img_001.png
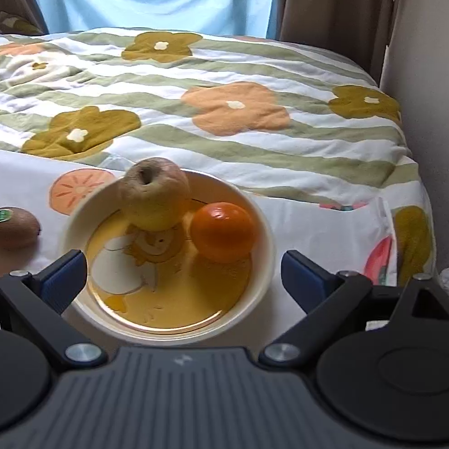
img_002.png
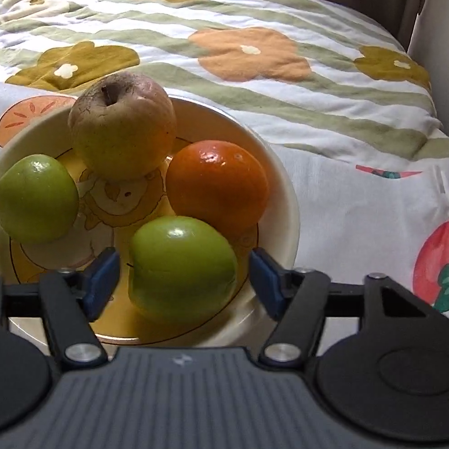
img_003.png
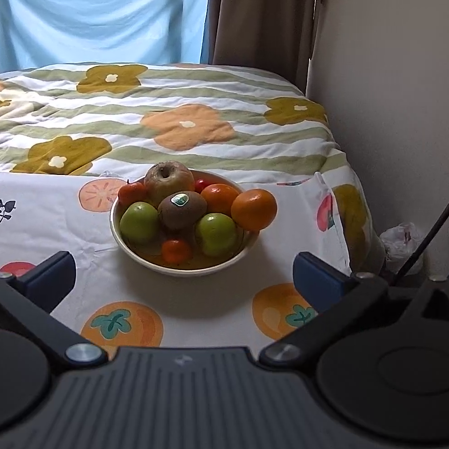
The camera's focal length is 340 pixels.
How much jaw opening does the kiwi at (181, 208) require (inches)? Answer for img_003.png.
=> Roughly 2.3 inches.
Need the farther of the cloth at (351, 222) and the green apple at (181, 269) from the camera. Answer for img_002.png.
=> The cloth.
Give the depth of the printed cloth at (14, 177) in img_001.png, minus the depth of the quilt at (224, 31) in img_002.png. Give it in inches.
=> -14.6 inches.
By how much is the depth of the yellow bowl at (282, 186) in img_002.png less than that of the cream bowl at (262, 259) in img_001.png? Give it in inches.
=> 3.8 inches.
